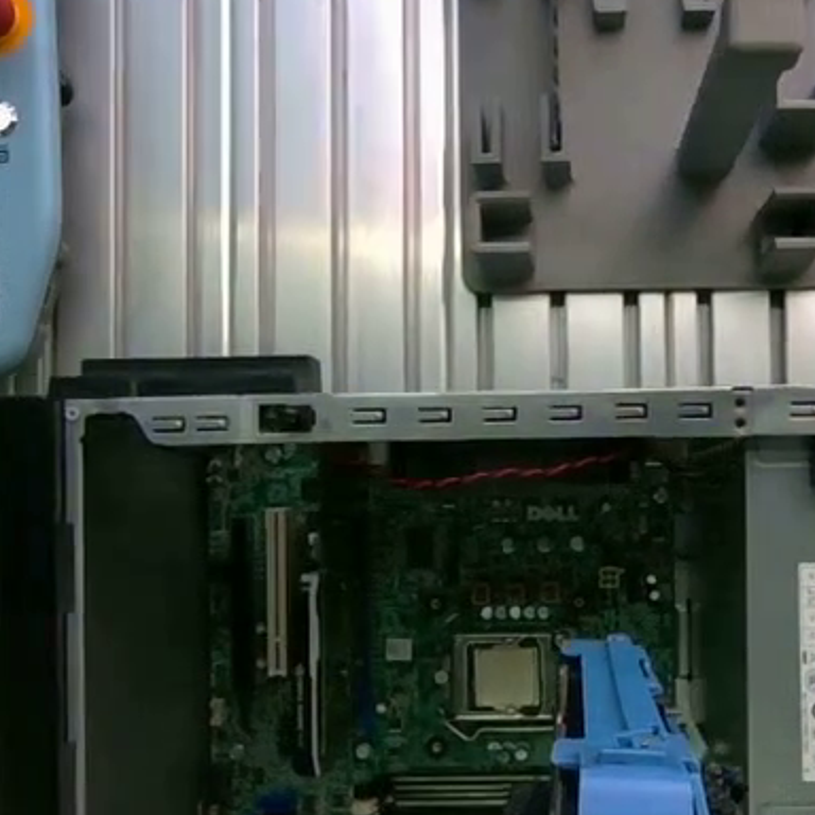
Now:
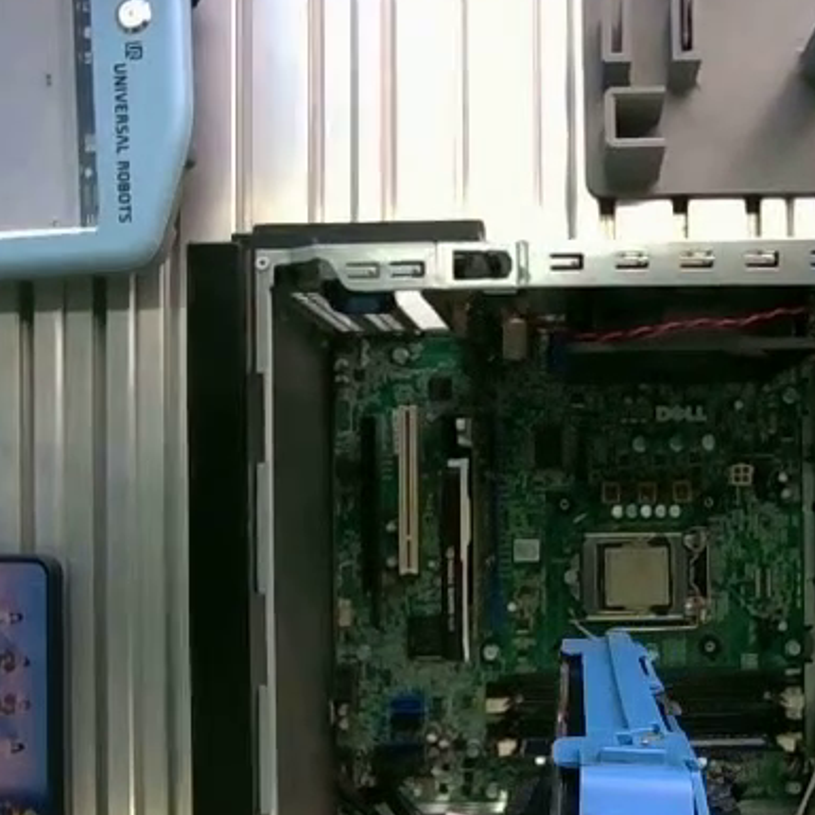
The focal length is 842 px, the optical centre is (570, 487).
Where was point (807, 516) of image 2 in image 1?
[681, 613]
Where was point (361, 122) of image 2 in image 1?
[239, 216]
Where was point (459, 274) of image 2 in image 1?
[264, 427]
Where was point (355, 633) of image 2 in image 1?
[228, 732]
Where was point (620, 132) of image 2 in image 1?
[487, 235]
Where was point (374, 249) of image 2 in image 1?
[181, 402]
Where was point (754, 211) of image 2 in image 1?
[633, 304]
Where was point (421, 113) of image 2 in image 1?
[298, 208]
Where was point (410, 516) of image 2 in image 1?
[279, 618]
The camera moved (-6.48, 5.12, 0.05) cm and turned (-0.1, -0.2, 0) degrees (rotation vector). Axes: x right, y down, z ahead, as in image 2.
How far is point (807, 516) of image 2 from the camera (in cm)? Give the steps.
In image 1: (681, 613)
Lens distortion: small
With the camera's turn undone = (681, 613) rotated by (0.1, 0.2, 0) degrees = (684, 612)
Parallax in x = 684 − 807 = -123 px
Pixels from centre = 684 − 570 = 114 px
Depth = (focal length × move right − pixels from centre × move ahead) / parallax = (842 × (-6.48) − 114 × 0.05) / (-123) = (-5456.16 − 5.7) / (-123) = -5461.86 / (-123) = 44.4 cm
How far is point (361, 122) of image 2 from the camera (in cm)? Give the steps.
In image 1: (239, 216)
Lens distortion: small
With the camera's turn undone = (239, 216) rotated by (0.1, 0.2, 0) degrees = (242, 215)
Parallax in x = 242 − 361 = -119 px
Pixels from centre = 242 − 570 = -328 px
Depth = (focal length × move right − pixels from centre × move ahead) / parallax = (842 × (-6.48) − (-328) × 0.05) / (-119) = (-5456.16 − (-16.4)) / (-119) = -5439.76 / (-119) = 45.7 cm
